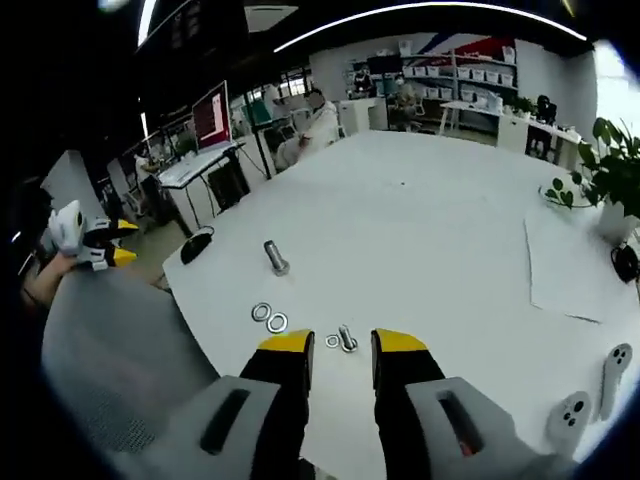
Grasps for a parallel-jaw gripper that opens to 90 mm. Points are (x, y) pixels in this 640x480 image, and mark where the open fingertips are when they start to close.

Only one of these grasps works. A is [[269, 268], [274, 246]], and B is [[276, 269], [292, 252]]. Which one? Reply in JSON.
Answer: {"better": "A", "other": "misses"}

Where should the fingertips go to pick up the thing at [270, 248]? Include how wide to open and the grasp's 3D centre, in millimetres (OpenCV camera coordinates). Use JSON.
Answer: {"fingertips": [[263, 256], [286, 258]], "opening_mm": 50, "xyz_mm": [-106, 34, 357]}

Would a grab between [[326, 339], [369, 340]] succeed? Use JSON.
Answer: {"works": true}

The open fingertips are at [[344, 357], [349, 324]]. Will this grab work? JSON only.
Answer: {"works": true}

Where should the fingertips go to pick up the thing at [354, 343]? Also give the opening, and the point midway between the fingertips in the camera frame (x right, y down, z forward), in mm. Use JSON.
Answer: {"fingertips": [[346, 355], [348, 326]], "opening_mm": 41, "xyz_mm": [16, 128, 243]}

